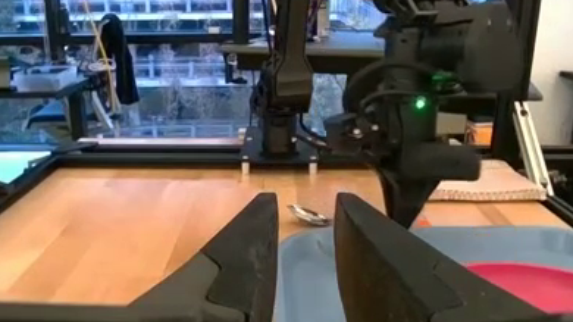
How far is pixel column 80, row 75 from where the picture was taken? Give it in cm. 218.6cm
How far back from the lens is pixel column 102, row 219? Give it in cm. 62.7cm
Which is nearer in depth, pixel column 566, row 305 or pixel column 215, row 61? pixel column 566, row 305
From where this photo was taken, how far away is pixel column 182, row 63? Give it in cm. 325.3cm
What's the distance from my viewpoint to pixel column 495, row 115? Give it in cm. 82.2cm
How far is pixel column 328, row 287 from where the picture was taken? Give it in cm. 48.3cm
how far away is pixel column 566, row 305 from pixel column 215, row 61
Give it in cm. 302.8cm
